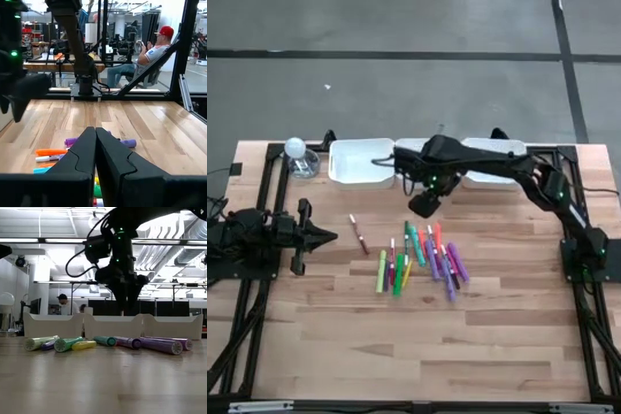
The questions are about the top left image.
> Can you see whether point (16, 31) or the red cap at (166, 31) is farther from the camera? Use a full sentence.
In terms of distance to the camera, between point (16, 31) and the red cap at (166, 31) the larger belongs to the red cap at (166, 31).
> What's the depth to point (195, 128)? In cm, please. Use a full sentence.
Relative to the camera, point (195, 128) sits at a depth of 57.2 cm.
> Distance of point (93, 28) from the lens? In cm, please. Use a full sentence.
From the viewpoint of this photo, point (93, 28) is 222.4 cm away.
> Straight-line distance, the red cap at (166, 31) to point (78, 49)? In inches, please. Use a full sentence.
Measured point to point, the red cap at (166, 31) and point (78, 49) are 86.7 in apart.
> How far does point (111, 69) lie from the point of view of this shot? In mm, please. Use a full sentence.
In this image, the depth of point (111, 69) is roughly 2121 mm.
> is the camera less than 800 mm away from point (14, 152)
Yep
